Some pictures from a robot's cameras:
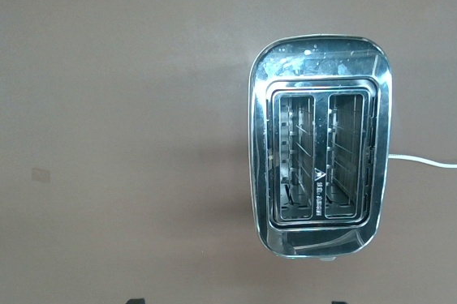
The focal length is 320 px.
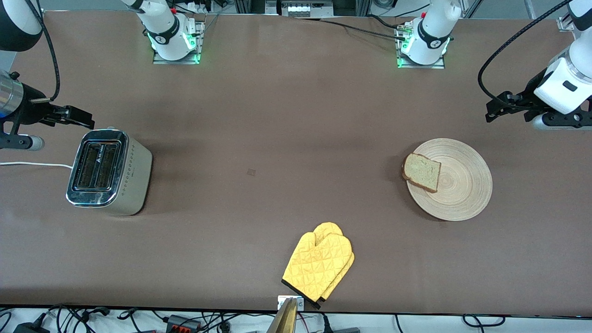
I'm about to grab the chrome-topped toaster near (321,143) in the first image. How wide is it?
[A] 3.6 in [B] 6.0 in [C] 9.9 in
B
